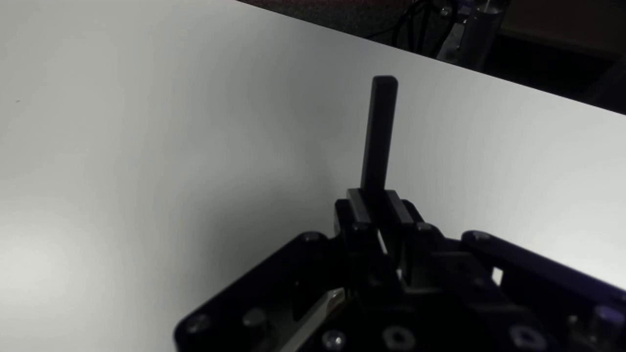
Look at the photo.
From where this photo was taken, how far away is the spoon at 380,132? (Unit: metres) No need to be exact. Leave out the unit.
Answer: 0.16
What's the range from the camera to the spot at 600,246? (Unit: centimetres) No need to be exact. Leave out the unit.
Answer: 25
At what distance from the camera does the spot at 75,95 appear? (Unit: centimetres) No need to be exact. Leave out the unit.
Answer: 42
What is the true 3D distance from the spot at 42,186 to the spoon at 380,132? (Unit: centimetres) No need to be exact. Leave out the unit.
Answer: 40
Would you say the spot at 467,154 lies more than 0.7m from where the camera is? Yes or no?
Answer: No
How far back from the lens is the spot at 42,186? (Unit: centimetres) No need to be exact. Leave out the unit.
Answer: 39
